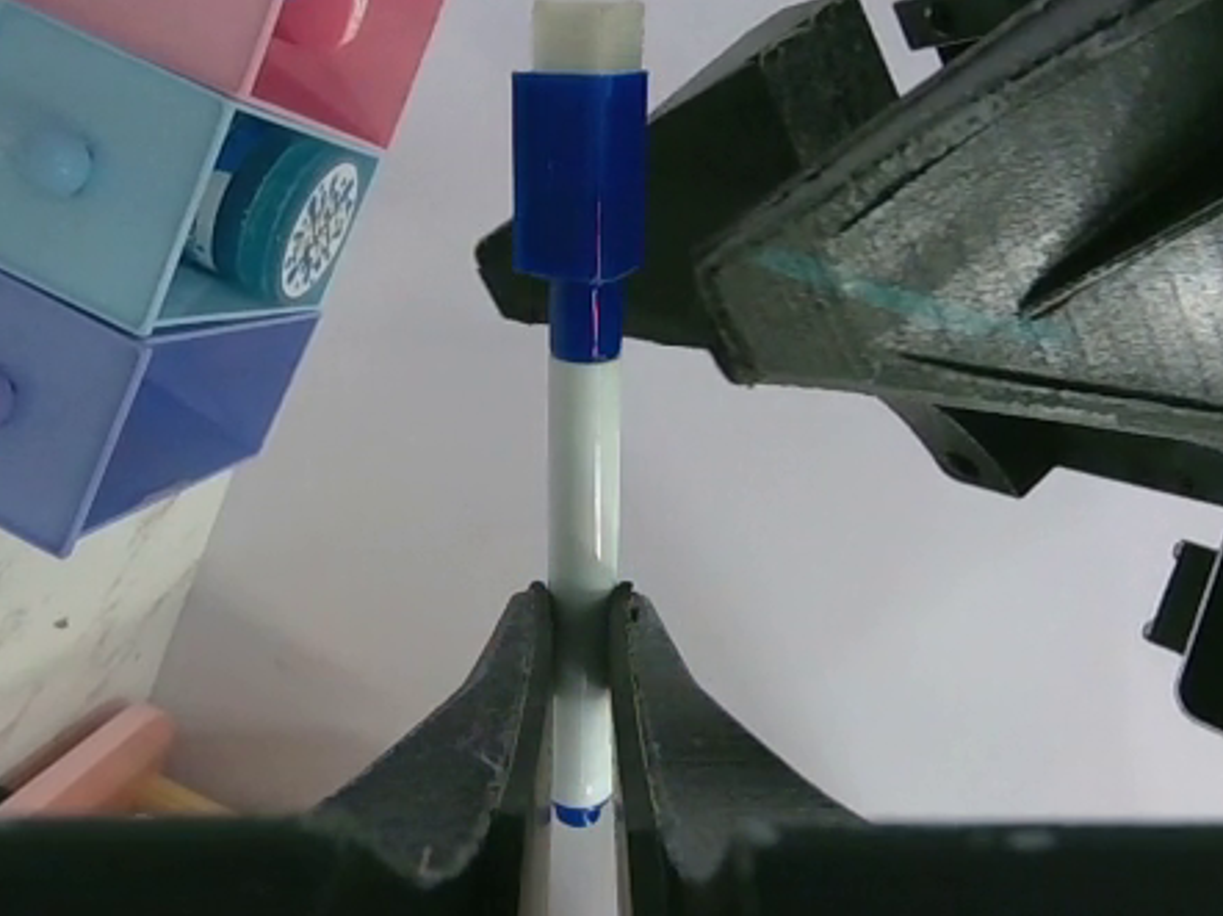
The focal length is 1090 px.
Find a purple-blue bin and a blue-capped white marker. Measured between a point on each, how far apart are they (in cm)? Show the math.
Purple-blue bin: at (51, 422), depth ~ 32.7 cm
Blue-capped white marker: at (585, 95), depth ~ 11.5 cm
Gap across the image ~ 16.7 cm
Depth gap = 32.7 - 11.5 = 21.2 cm
Total distance = sqrt(gap across the image**2 + depth gap**2) = sqrt(16.7**2 + 21.2**2) = 27.0 cm
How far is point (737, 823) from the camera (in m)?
0.072
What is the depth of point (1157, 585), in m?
0.660
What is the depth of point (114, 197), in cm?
31.3
